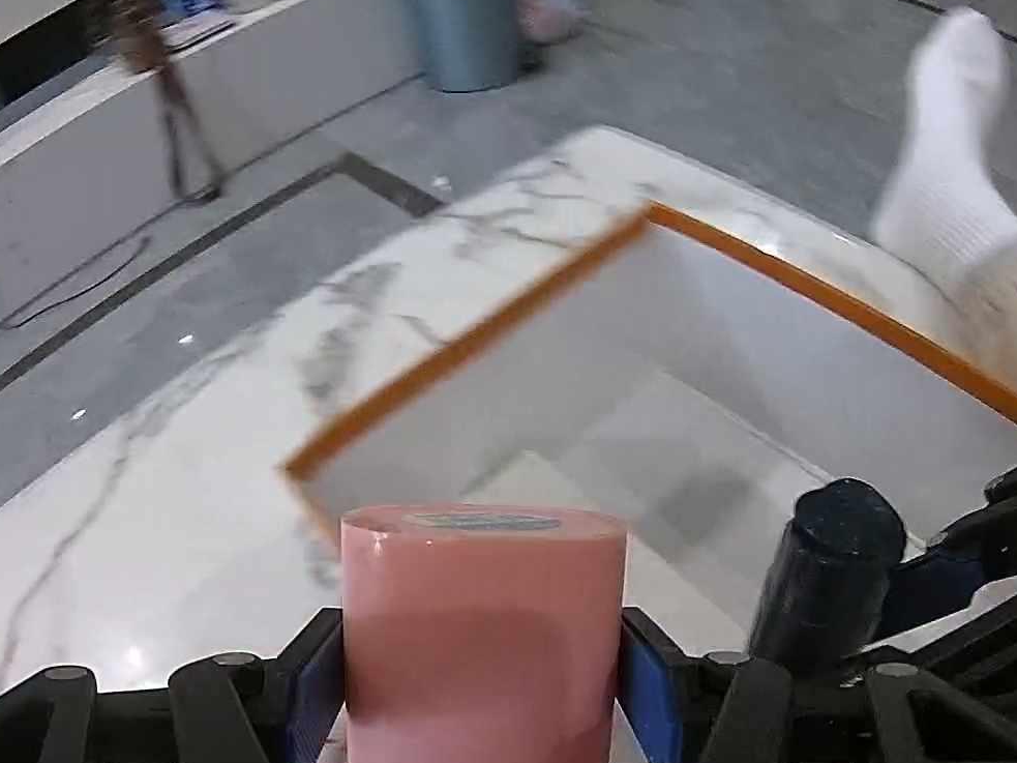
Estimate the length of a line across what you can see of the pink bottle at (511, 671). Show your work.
True size ~ 4.5 cm
Endpoints: (347, 671), (615, 671)
Size in pixels = 615 - 347 = 268 px
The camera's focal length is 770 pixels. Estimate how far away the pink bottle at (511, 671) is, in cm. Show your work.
Depth = focal length * true size / size in pixels = 770 * 4.5 / 268 = 12.9 cm
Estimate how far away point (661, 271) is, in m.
0.370
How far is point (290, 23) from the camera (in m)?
1.464
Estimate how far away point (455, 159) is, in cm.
144.2
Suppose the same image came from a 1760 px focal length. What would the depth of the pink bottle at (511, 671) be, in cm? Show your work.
Depth = focal length * true size / size in pixels = 1760 * 4.5 / 268 = 29.6 cm
